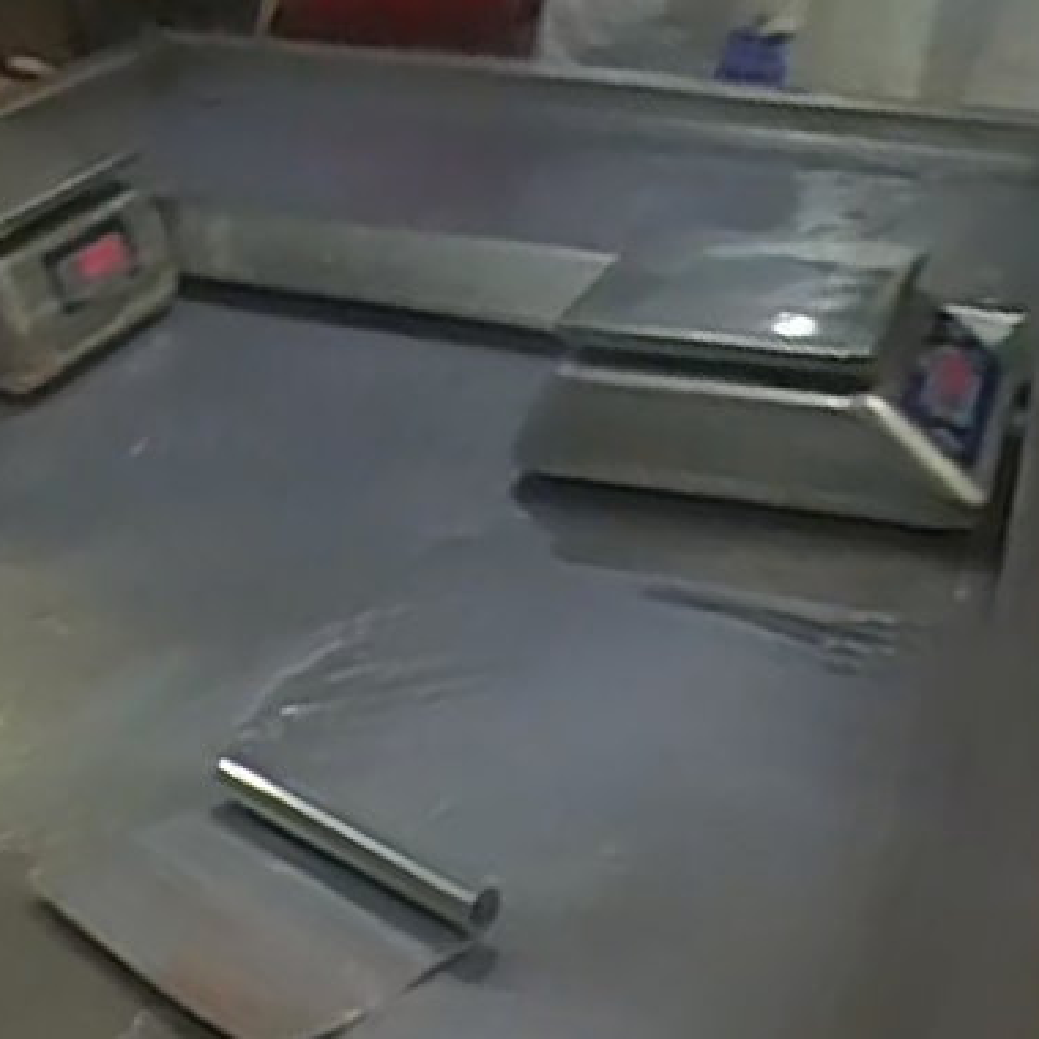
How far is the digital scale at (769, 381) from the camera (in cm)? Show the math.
Edge pixels: (556, 324), (1017, 387)
True span ≈ 30.6 cm
Span in the image = √((1017 - 556)² + (387 - 324)²) = 465 px
Focal length ≈ 1850 px
Depth = focal length · true span / span in the image = 1850 · 30.6 / 465 = 121.7 cm
